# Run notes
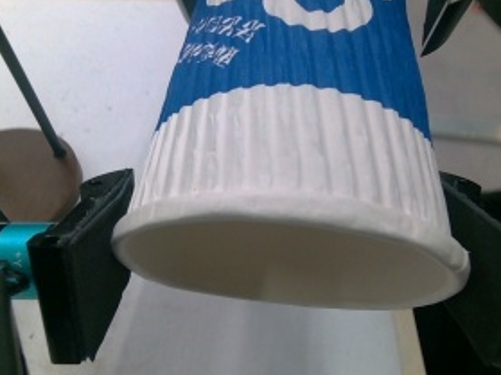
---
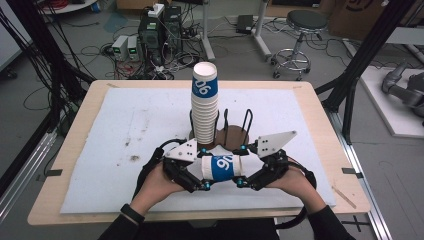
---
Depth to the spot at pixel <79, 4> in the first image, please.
42.6 cm
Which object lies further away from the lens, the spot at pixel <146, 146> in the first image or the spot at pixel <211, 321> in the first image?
The spot at pixel <146, 146> in the first image
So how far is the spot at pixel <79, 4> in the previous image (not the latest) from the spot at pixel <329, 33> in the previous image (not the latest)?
44.5 cm
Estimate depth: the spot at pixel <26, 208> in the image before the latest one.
22.8 cm
